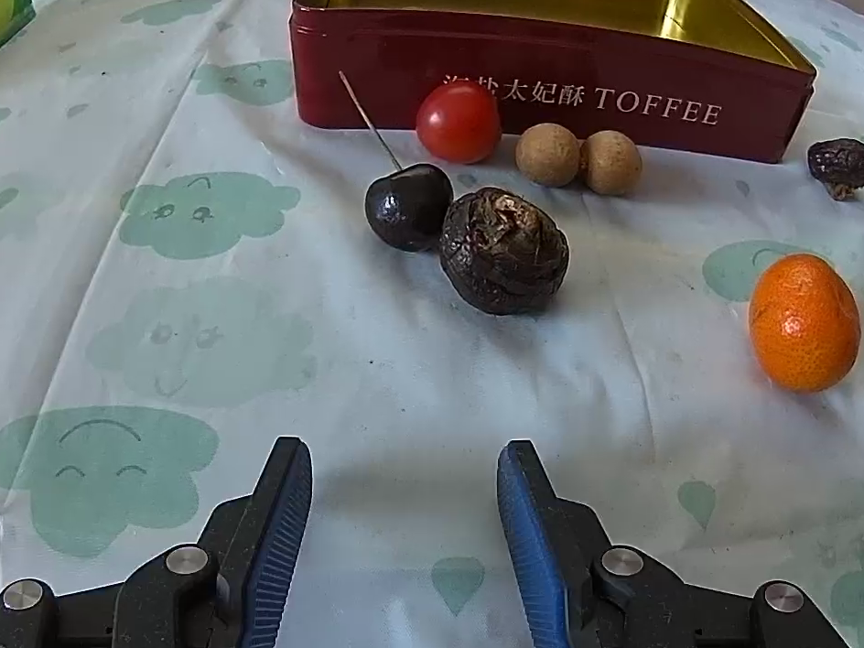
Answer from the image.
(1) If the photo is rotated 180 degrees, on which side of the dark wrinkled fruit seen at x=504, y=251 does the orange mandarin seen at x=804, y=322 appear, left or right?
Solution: left
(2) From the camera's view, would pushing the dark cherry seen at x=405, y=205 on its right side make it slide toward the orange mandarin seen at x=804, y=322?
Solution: no
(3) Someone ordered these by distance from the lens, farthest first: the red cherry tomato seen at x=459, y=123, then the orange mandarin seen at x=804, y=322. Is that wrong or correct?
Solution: correct
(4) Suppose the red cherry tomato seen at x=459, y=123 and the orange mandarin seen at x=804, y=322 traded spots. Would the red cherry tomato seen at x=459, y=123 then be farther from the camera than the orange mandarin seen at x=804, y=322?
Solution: no
